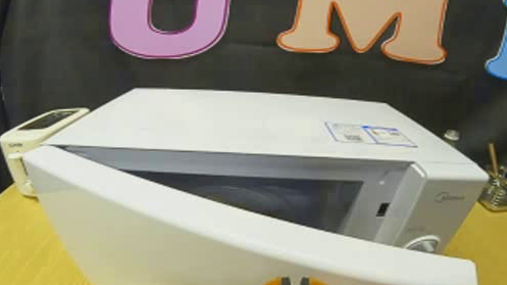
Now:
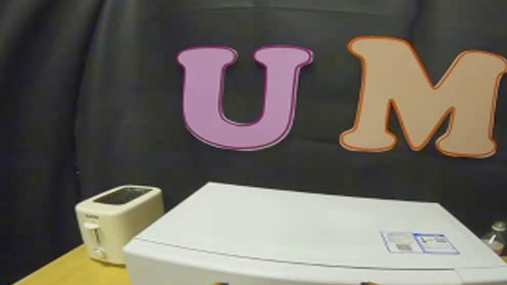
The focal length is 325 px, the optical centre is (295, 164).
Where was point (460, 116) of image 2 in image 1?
[407, 22]
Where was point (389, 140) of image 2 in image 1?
[331, 41]
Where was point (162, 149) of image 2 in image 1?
[90, 70]
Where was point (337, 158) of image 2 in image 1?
[274, 61]
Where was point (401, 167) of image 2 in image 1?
[344, 70]
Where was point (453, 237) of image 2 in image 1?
[408, 131]
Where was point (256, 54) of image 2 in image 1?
out of view
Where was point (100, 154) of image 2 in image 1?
[25, 83]
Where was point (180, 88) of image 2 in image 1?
[107, 5]
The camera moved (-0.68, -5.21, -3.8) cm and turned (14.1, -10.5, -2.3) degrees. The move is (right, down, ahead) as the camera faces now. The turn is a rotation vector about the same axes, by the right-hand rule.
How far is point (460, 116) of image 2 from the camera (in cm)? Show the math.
In image 1: (407, 22)
Lens distortion: too large to triangulate
Estimated depth ≈ 60.2 cm
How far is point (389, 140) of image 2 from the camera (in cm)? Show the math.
In image 1: (331, 41)
Lens distortion: too large to triangulate
Estimated depth ≈ 63.4 cm
